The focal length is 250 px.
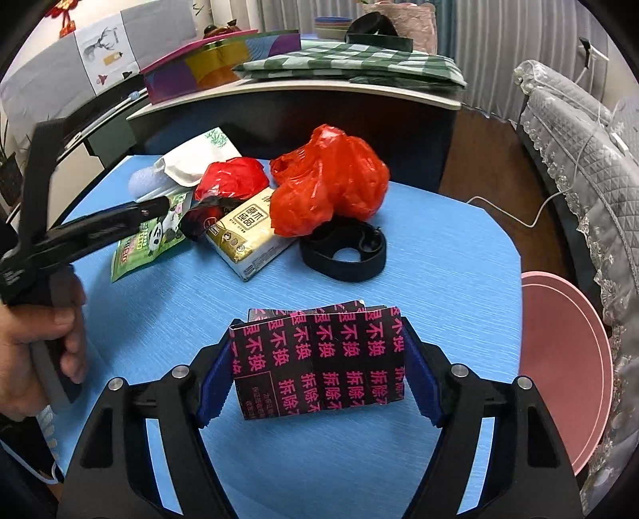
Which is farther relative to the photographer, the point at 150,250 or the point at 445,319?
the point at 150,250

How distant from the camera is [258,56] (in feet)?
0.912

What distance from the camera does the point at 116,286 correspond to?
0.191 metres

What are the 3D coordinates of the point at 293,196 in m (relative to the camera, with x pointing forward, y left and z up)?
(0.144, 0.015, 0.039)

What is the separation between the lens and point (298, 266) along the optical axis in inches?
7.40

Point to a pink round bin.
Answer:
[559,367]

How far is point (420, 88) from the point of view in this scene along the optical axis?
165 millimetres

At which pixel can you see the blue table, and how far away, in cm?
(439, 248), 18.7 cm

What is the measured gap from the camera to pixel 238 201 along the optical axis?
0.203 metres

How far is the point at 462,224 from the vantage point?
0.655ft

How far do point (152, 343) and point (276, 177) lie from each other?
19.6cm

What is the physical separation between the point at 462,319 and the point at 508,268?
7.5 cm

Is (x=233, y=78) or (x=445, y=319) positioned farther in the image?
(x=233, y=78)

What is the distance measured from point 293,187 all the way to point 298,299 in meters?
0.076

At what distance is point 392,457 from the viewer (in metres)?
0.102

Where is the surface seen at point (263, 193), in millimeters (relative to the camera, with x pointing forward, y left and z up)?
(209, 50, 62)

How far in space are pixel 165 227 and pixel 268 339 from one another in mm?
180

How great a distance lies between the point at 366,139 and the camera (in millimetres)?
216

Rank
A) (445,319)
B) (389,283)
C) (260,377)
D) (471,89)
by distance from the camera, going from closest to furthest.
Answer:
(260,377), (445,319), (389,283), (471,89)
